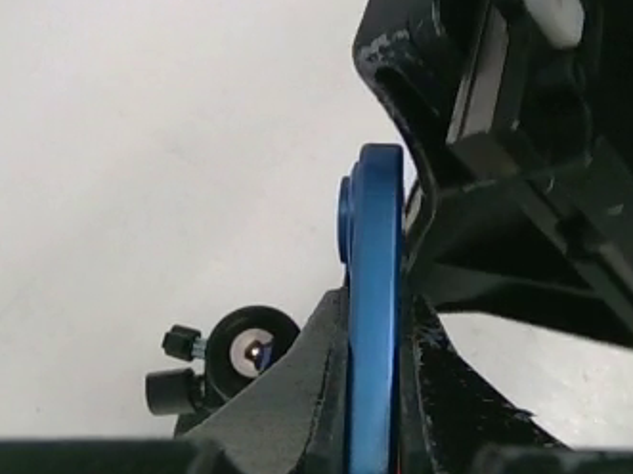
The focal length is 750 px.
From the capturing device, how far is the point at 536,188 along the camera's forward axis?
0.430 ft

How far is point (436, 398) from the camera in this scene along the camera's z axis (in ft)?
0.296

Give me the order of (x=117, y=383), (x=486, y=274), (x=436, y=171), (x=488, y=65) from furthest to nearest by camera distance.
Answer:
(x=117, y=383) > (x=486, y=274) > (x=436, y=171) > (x=488, y=65)

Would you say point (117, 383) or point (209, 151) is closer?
point (117, 383)

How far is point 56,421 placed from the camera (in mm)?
386

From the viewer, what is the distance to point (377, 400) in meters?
0.109

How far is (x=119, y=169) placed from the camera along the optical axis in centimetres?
44.9

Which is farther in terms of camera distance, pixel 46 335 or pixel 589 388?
pixel 46 335

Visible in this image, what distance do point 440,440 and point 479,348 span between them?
0.308 m

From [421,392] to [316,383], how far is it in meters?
0.014

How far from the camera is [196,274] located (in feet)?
1.355

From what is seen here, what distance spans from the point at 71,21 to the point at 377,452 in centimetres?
46.8

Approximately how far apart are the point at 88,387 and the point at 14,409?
3.8cm

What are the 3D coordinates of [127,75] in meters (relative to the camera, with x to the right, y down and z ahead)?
(-0.118, -0.102, 0.481)

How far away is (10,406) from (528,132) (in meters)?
0.350

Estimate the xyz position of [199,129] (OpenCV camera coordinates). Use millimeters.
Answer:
(-69, -65, 456)

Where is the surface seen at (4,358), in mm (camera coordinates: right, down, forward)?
(-161, 63, 405)

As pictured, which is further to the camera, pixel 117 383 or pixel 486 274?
pixel 117 383

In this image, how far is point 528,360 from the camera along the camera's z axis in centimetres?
36.9

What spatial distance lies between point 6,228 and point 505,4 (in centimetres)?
38.7

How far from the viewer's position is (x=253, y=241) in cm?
41.8

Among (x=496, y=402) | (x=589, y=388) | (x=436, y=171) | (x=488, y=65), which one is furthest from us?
(x=589, y=388)

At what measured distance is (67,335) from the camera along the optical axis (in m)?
0.406
